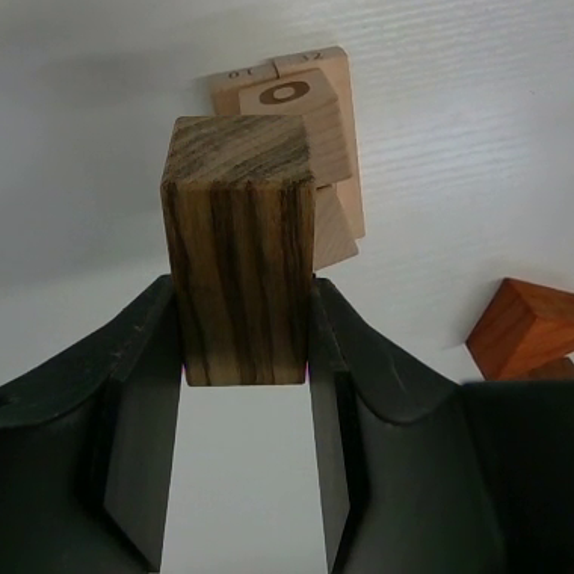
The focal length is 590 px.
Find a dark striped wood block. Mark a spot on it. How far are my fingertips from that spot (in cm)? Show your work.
Where the fingertips would meet: pixel (244, 285), depth ≈ 14.9 cm
Dark striped wood block: pixel (237, 182), depth ≈ 11.6 cm
Ahead = object depth − fingertip depth = 11.6 − 14.9 = -3.3 cm
Right of the fingertips ≈ 0.0 cm
Down from the fingertips ≈ -2.4 cm
Distance = √(ahead² + right² + down²) = √((-3.3)² + 0.0² + (-2.4)²) = 4.1 cm
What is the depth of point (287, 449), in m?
0.315
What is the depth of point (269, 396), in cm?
29.4
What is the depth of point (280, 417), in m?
0.302
